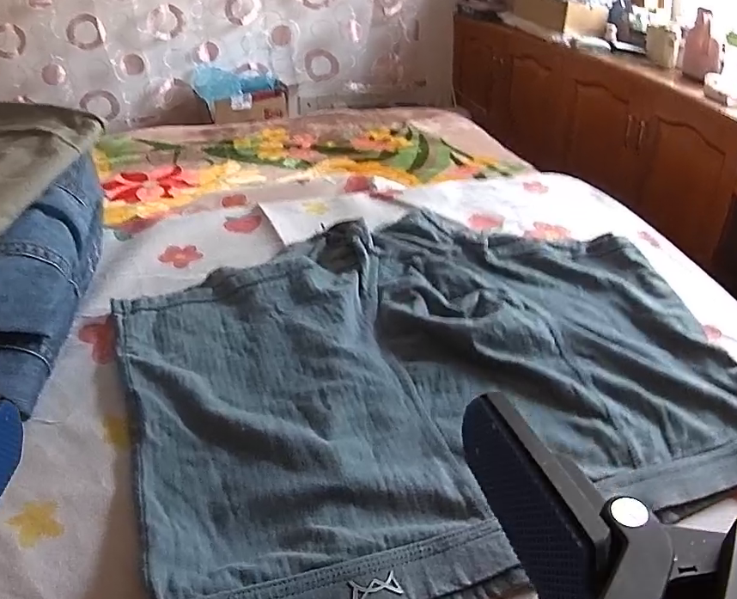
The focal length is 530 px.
From where the picture was taken, the flat grey-blue fabric shorts at pixel <392, 400> is about 31.3 cm away.
From where the picture was taken, the spot at pixel <291, 25> is about 192.6 cm away.
From where the picture was taken, the spot at pixel <361, 35> is about 205.1 cm away.
From where the picture was taken, the spot at pixel <350, 569> is about 22.2 cm away.
From where the picture was taken, the spot at pixel <441, 587> is about 21.9 cm away.
From where the picture was taken, the spot at pixel <630, 142> is about 149.8 cm away.
The spot at pixel <627, 45> lies at roughly 163.6 cm from the camera.
